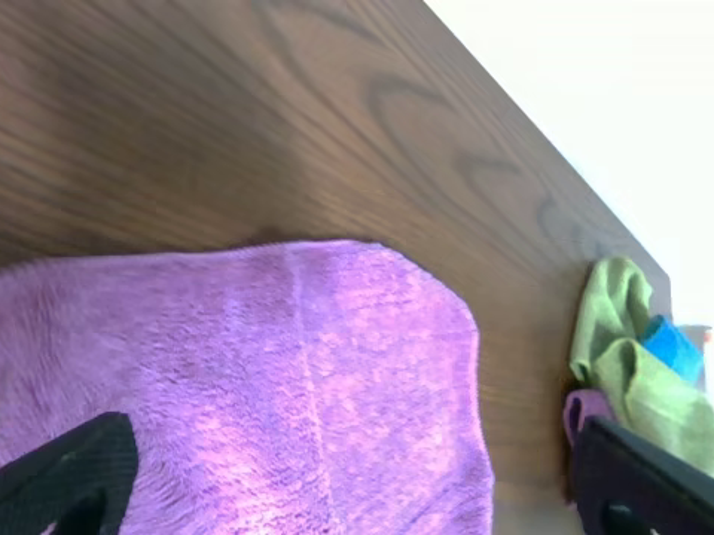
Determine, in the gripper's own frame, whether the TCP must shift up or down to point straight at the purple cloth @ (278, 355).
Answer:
down
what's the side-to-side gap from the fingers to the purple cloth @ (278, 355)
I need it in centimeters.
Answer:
3 to the left
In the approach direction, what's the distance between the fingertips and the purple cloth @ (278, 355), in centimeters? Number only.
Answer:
12
